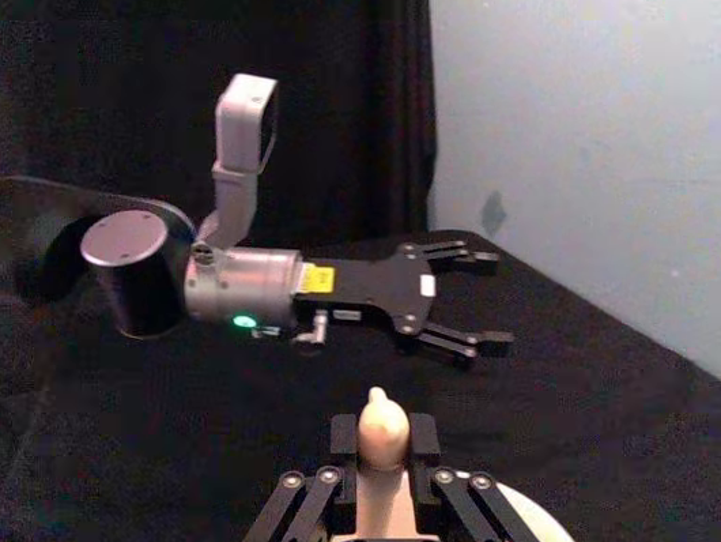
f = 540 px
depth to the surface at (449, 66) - 34.7 inches.
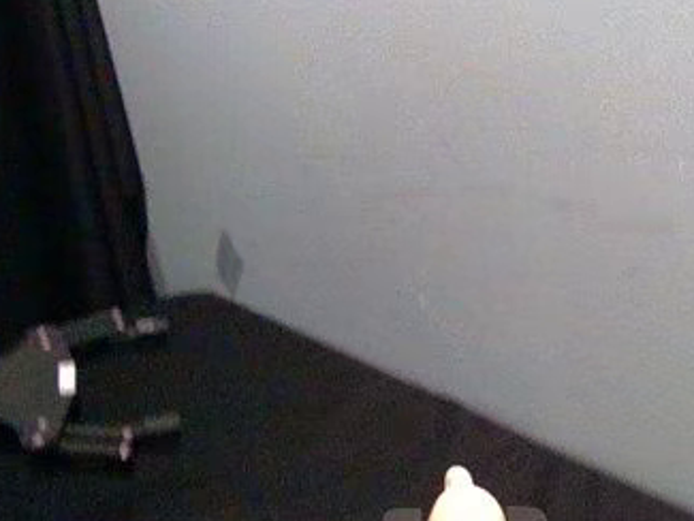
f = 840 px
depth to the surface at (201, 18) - 32.9 inches.
